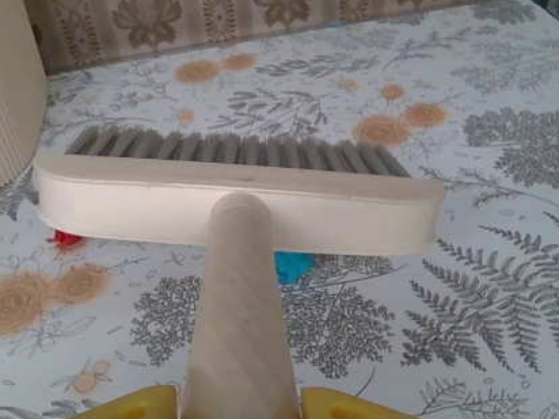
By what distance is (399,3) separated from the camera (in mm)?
573

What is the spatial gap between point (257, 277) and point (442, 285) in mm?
209

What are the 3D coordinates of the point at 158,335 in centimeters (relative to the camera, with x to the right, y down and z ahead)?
(-6.8, 7.0, 29.0)

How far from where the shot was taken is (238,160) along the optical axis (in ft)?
0.733

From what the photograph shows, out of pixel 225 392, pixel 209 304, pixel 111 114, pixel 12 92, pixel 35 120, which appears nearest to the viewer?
pixel 225 392

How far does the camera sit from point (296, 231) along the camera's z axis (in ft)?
0.629

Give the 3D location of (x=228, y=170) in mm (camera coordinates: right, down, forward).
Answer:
(-19, -15, 196)

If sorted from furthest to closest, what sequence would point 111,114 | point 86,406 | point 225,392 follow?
1. point 111,114
2. point 86,406
3. point 225,392

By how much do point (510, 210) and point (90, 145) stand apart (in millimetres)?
261

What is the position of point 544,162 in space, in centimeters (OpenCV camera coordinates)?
(18.1, -3.3, 37.9)

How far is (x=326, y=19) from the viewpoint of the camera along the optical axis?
56.6 centimetres

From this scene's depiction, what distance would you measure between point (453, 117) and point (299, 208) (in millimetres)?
271

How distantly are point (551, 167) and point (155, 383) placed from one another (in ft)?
0.963

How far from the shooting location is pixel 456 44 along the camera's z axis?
495 millimetres

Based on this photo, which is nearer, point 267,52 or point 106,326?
point 106,326

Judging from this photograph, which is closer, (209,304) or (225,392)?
(225,392)

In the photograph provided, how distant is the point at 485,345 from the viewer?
28.2 cm

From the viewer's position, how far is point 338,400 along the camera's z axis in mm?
87

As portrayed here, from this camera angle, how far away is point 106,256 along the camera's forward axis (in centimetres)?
33.1

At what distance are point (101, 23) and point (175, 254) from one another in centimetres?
30.4

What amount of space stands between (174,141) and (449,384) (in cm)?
17.8

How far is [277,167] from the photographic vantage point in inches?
8.01

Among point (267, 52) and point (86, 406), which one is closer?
point (86, 406)
